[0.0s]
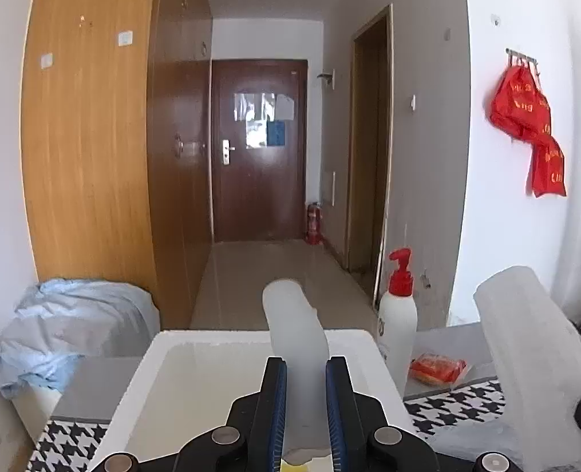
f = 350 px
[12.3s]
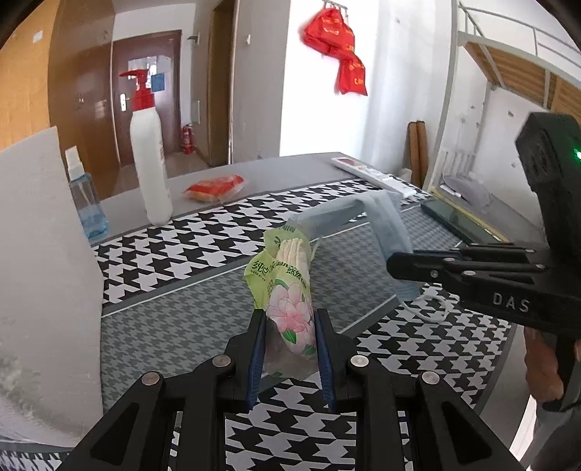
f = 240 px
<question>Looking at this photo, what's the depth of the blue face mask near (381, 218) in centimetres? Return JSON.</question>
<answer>{"result_cm": 15.4}</answer>
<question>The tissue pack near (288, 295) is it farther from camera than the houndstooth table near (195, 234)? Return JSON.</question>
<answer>{"result": false}</answer>
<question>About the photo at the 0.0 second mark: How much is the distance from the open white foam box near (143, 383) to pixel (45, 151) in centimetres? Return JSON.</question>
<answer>{"result_cm": 138.7}</answer>
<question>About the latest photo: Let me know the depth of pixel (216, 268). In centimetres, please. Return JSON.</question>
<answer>{"result_cm": 21.8}</answer>
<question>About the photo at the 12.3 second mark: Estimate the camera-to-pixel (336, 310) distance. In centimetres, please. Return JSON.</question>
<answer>{"result_cm": 18.6}</answer>
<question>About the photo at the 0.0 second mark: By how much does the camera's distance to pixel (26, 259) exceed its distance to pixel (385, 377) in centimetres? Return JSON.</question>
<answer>{"result_cm": 97.1}</answer>
